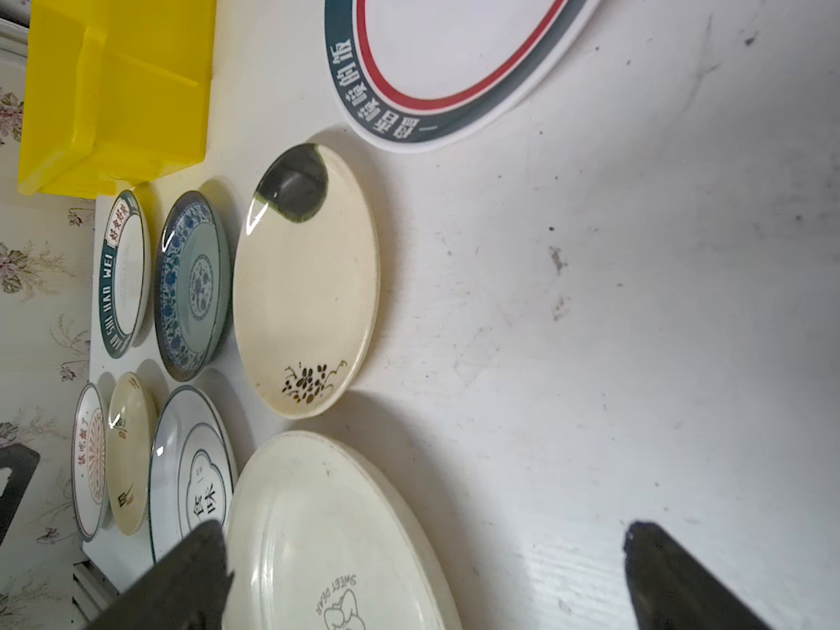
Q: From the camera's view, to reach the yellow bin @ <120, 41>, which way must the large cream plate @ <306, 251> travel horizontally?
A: left
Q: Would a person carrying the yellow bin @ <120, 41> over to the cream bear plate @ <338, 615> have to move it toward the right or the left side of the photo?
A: right
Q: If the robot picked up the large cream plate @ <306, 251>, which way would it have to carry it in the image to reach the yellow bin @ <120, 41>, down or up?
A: up
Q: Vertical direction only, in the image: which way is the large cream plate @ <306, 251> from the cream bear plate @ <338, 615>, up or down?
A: up
